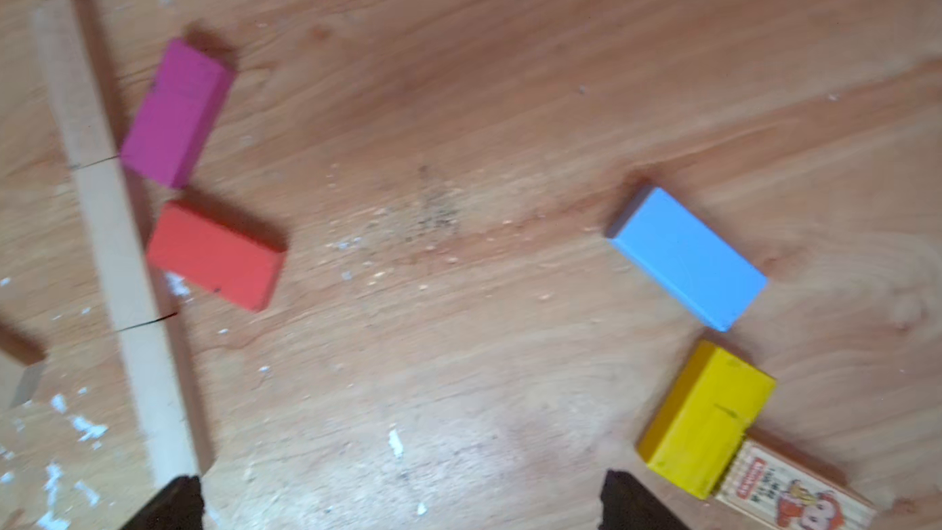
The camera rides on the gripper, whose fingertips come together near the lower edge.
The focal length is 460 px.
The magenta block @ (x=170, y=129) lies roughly 19.2cm from the fingertips.
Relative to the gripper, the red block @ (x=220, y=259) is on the left.
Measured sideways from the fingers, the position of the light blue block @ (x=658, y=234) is 11.0cm right.
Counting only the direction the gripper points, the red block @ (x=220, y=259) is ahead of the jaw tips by 12.7cm.
